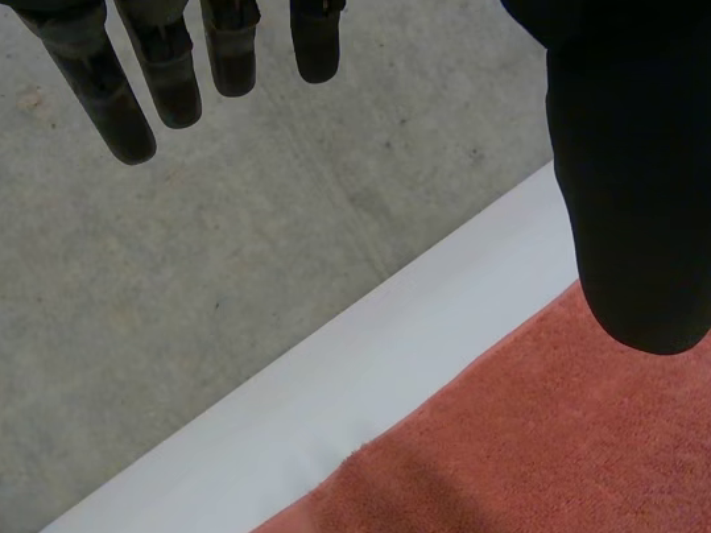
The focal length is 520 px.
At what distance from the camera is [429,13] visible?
72.8 centimetres

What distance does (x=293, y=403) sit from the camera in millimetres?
504

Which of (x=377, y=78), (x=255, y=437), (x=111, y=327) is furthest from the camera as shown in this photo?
(x=377, y=78)

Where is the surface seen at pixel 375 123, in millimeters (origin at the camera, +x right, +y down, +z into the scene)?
(26, -193, 703)

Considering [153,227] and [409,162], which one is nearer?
[153,227]

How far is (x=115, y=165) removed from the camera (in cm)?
59.3

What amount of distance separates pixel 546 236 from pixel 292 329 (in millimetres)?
328

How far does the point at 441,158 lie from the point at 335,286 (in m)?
0.24

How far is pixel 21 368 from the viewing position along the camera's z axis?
562mm

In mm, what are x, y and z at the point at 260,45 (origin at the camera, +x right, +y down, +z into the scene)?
(-120, -277, 648)

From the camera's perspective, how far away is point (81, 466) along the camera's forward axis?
1.920 ft

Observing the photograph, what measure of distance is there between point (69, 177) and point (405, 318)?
410 millimetres

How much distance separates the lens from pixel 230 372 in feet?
2.11

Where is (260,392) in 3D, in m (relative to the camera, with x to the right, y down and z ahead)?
(-0.108, 0.143, 0.581)

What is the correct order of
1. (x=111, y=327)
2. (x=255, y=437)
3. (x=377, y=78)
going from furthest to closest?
1. (x=377, y=78)
2. (x=111, y=327)
3. (x=255, y=437)

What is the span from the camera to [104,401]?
59.3 cm

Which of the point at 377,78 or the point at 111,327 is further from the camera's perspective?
the point at 377,78

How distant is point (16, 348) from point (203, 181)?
0.936 ft

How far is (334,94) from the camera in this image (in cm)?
68.3

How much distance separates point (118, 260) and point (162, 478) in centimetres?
25.2

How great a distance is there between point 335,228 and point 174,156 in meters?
0.22

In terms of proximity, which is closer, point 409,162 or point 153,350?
point 153,350

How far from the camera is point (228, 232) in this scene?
0.64 m
